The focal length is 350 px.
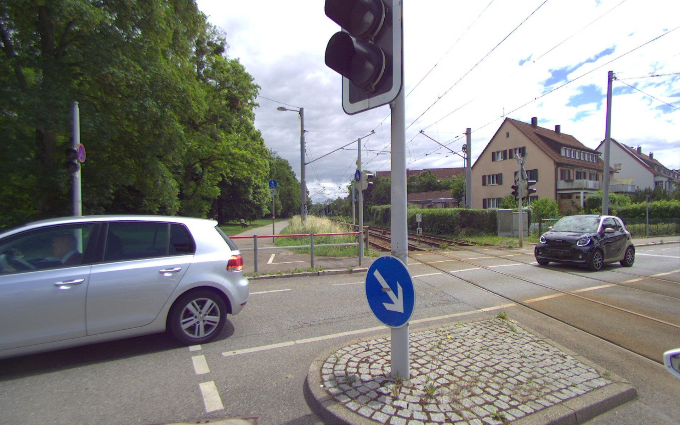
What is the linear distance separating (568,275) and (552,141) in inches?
1521

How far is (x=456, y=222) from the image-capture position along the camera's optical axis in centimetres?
2335

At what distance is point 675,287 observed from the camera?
7.27 meters

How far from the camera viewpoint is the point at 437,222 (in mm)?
26552

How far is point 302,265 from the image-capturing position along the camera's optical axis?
9770mm

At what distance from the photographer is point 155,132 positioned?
38.8 ft

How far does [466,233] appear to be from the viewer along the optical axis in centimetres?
2189

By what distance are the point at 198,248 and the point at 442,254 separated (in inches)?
393

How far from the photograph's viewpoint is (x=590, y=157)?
46311 mm

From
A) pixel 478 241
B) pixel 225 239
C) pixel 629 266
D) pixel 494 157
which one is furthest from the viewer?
pixel 494 157

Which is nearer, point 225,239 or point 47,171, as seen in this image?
point 225,239

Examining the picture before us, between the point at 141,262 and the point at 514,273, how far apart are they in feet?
26.8

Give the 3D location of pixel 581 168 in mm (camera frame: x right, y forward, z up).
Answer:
(29118, 42519, 5448)

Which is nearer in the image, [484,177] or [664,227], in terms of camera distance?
[664,227]

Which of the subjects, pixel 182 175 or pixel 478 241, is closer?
pixel 478 241

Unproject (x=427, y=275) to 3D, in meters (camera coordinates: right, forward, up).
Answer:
(2.08, 8.53, -1.42)

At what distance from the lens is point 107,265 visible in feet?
11.7

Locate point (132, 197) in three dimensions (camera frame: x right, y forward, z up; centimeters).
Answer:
(-1679, 2788, 135)

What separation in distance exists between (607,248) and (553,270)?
2.35 m

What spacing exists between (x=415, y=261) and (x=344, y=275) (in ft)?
9.86

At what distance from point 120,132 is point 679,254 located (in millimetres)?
22070

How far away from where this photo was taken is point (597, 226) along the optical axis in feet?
33.5

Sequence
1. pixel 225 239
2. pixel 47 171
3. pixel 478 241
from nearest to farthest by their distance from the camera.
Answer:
pixel 225 239 < pixel 47 171 < pixel 478 241
